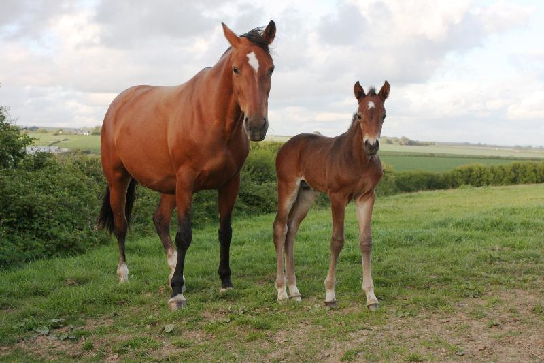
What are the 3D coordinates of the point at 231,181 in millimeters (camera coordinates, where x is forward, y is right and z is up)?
(6320, -496, 0)

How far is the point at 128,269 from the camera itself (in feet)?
25.4

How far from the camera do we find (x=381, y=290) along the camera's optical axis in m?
6.08

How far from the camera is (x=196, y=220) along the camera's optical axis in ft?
42.9

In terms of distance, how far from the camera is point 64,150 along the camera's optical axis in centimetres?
1792

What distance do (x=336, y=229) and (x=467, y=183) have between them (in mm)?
30686

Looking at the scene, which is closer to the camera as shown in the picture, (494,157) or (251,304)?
(251,304)

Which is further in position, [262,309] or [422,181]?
[422,181]

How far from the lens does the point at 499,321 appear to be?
496 cm

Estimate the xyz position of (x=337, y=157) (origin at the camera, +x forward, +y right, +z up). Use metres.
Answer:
(5.77, 0.74, 0.27)

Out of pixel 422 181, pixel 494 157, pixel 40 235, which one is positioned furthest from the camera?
pixel 494 157

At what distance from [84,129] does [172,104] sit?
3742 centimetres

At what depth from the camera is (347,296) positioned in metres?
5.92

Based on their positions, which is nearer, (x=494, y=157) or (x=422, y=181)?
(x=422, y=181)

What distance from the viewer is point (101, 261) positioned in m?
8.34

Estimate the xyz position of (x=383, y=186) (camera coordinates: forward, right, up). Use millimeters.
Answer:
(27953, 6030, -258)

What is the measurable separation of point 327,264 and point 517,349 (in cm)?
363

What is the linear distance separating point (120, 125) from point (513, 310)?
5.29 metres

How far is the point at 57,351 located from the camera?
15.3 ft

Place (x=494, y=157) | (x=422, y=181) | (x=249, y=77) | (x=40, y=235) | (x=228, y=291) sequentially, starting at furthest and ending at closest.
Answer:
(x=494, y=157) > (x=422, y=181) > (x=40, y=235) > (x=228, y=291) > (x=249, y=77)

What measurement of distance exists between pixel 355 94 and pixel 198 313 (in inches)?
114

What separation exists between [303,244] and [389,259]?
6.66 feet

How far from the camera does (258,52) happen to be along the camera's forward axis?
5211 mm
